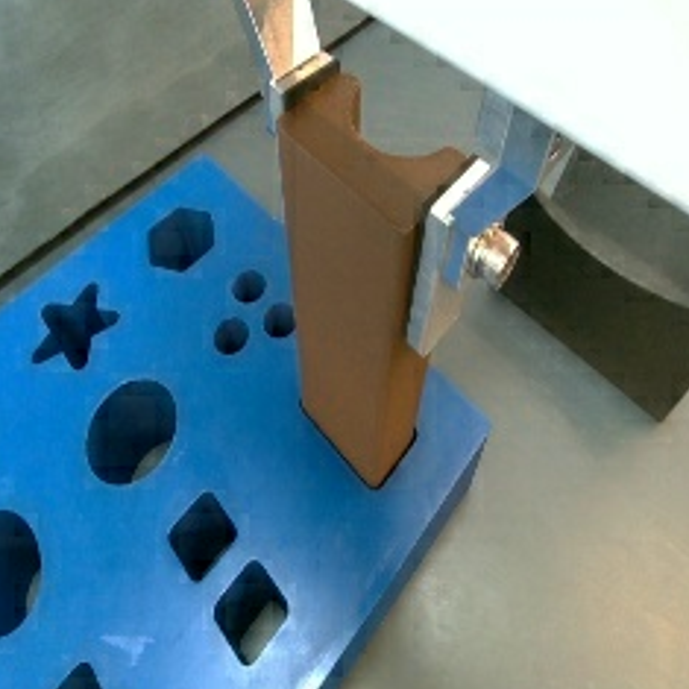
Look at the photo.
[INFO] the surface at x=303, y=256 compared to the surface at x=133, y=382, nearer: surface at x=303, y=256
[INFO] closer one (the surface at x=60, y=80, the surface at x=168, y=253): surface at x=168, y=253
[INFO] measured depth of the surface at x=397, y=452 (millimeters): 193
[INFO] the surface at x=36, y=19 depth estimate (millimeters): 329
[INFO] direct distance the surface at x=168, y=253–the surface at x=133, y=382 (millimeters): 89
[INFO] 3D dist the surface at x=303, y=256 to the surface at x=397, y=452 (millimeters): 79
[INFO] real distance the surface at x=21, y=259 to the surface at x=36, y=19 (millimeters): 132
